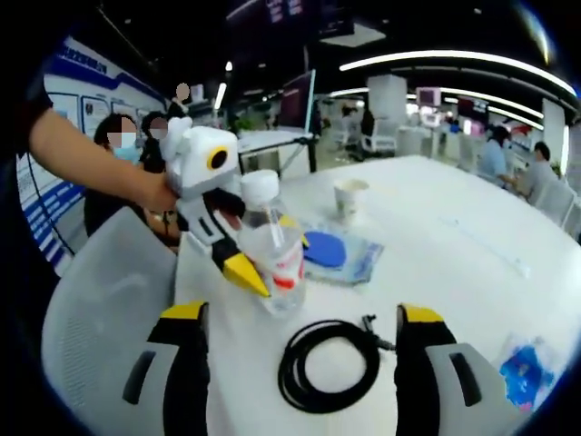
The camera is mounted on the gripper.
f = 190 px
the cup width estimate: 5.1 cm
